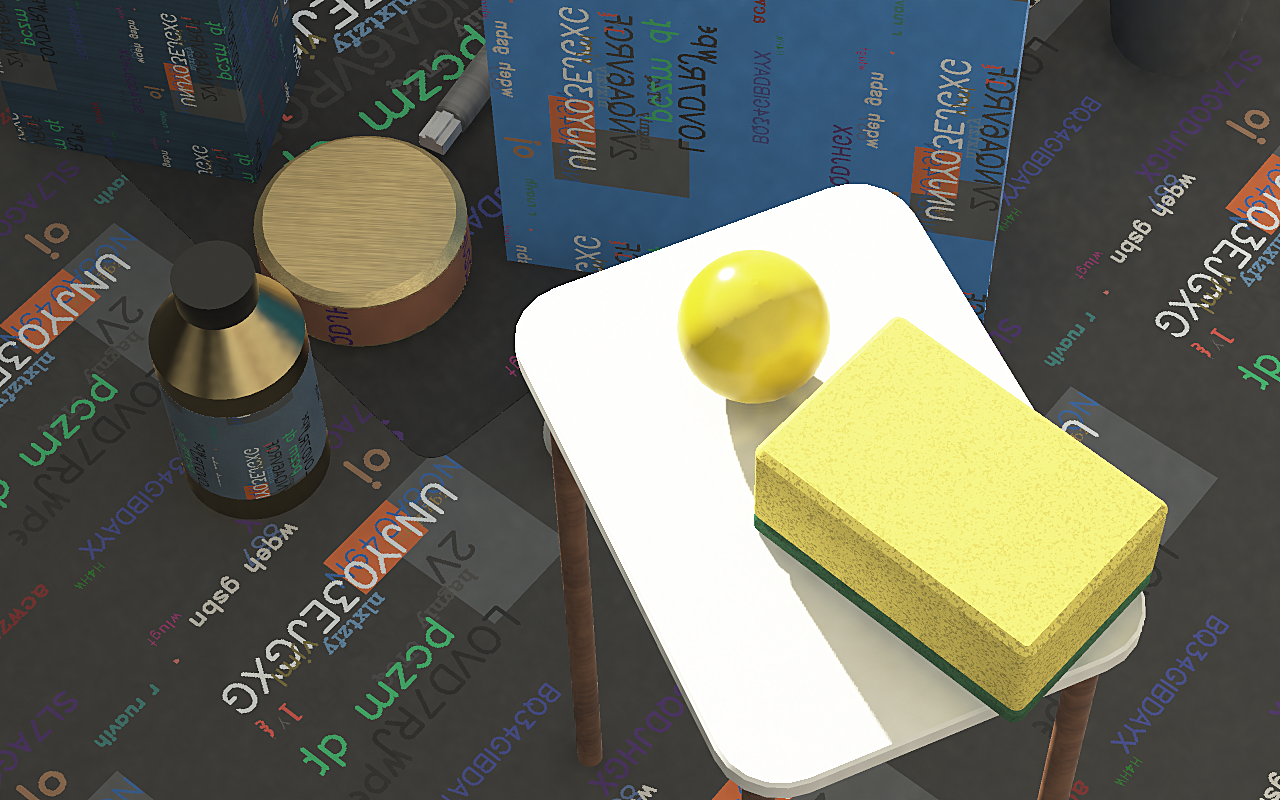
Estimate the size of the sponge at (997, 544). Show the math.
Actual span ≈ 9.9 cm
Edges: (807, 399), (1106, 627)
Span in pixels = √((1106 − 807)² + (627 − 399)²) = 376 px
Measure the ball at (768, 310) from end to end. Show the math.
Actual span ≈ 4.2 cm
Edges: (699, 380), (807, 272)
Span in pixels = √((807 − 699)² + (380 − 272)²) = 153 px
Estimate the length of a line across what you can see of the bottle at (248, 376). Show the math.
Actual span ≈ 5.6 cm
Edges: (163, 398), (312, 360)
Span in pixels = √((312 − 163)² + (398 − 360)²) = 154 px
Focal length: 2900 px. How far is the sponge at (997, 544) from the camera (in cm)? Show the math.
Distance from the camera = focal length × actual span / span in pixels = 2900 × 9.9 / 376 = 76.4 cm
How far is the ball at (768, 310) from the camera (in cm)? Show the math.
Distance from the camera = focal length × actual span / span in pixels = 2900 × 4.2 / 153 = 79.6 cm
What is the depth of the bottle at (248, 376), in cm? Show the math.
Distance from the camera = focal length × actual span / span in pixels = 2900 × 5.6 / 154 = 105.5 cm
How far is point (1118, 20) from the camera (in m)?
1.22
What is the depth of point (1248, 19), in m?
1.24
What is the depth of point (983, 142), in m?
1.06
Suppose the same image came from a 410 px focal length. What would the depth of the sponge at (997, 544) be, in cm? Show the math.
Distance from the camera = focal length × actual span / span in pixels = 410 × 9.9 / 376 = 10.8 cm
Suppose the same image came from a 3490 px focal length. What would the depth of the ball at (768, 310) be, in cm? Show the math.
Distance from the camera = focal length × actual span / span in pixels = 3490 × 4.2 / 153 = 95.8 cm
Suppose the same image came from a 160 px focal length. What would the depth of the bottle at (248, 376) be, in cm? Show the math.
Distance from the camera = focal length × actual span / span in pixels = 160 × 5.6 / 154 = 5.8 cm
